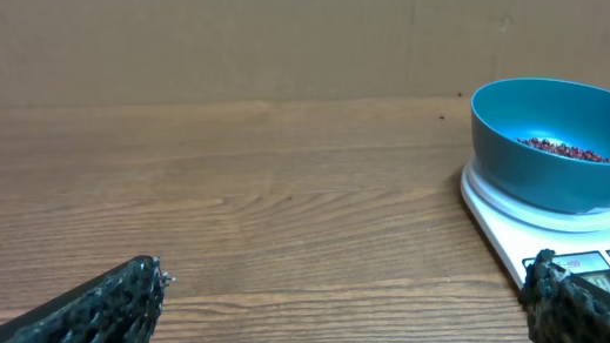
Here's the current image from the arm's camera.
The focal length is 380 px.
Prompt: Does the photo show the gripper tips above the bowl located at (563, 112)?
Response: no

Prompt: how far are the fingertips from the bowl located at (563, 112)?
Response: approx 15.5 inches

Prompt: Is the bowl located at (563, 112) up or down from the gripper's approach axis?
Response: down

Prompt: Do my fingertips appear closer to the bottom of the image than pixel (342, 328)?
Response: no

